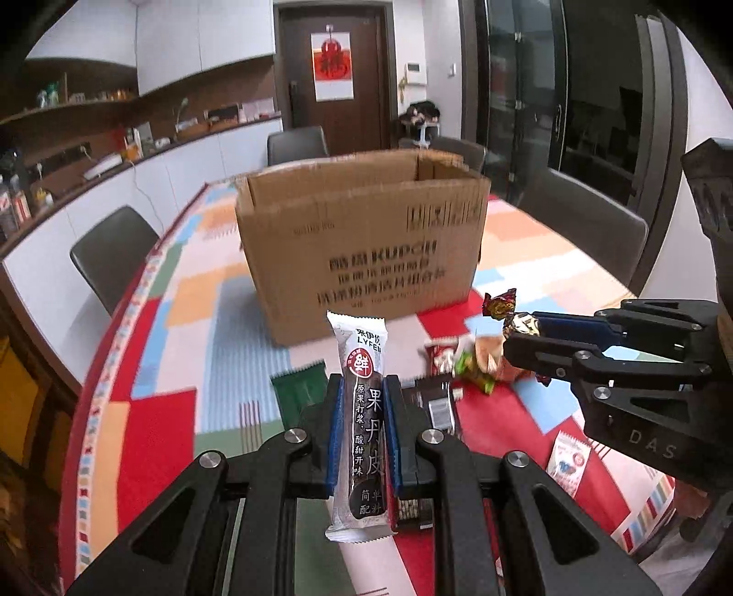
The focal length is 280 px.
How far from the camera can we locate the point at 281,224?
0.660 ft

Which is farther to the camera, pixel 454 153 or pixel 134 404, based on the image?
pixel 454 153

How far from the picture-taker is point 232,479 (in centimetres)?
6.2

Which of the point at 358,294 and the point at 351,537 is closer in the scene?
the point at 351,537

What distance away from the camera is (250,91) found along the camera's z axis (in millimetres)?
1529

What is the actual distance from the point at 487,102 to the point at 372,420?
7.025 ft

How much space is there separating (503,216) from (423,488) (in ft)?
2.025

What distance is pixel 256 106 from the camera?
5.270 feet

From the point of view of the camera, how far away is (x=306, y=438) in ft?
0.255

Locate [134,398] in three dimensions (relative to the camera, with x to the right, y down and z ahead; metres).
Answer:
(-0.263, 0.099, 0.233)

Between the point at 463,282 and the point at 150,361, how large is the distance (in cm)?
39.3

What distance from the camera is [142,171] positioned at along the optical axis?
1.109 metres

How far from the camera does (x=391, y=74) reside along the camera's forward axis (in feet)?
5.670

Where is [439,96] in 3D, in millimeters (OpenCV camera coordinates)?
(618, -1749, 1729)

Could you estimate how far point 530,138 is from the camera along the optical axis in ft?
4.011

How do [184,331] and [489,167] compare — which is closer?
[184,331]

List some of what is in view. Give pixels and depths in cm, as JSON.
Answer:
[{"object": "white sachet", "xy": [568, 463], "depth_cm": 15.8}, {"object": "candy", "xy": [520, 323], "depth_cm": 14.6}, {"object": "open cardboard box", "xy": [362, 239], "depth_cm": 23.1}, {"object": "long white-and-black fruit-leather bar", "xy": [362, 413], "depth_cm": 10.5}, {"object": "dark bar", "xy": [435, 408], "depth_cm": 20.6}]

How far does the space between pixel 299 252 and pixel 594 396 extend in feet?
0.709
